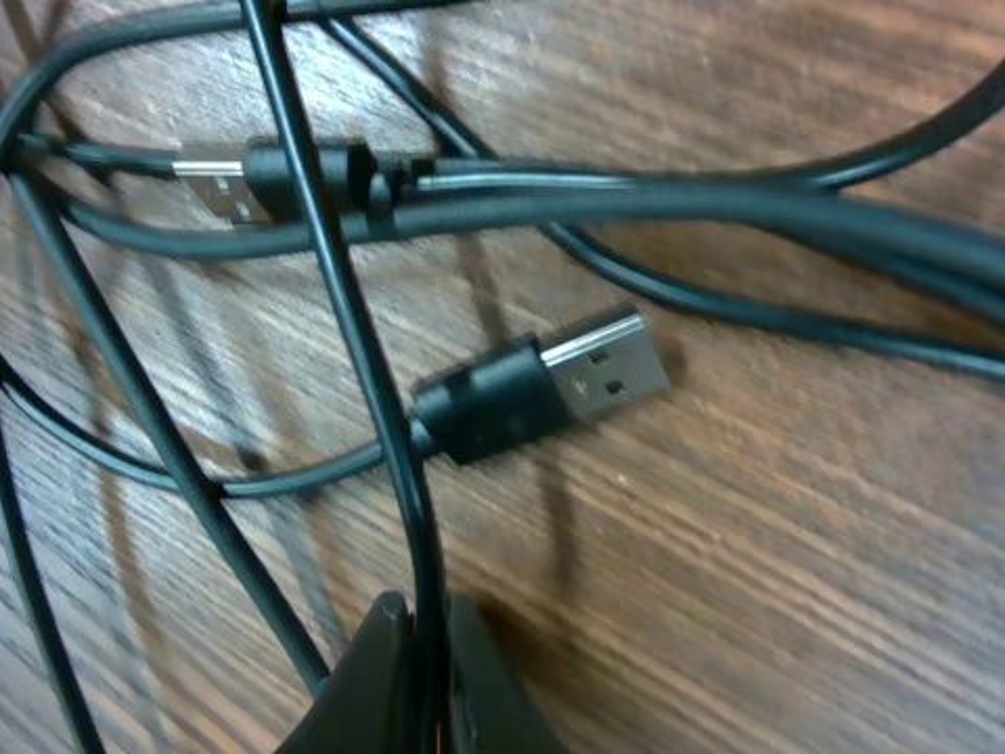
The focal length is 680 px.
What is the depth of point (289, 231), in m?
0.10
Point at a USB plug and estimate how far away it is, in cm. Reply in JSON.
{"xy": [545, 386], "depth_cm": 8.3}
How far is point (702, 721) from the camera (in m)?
0.09
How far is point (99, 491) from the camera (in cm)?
11.9
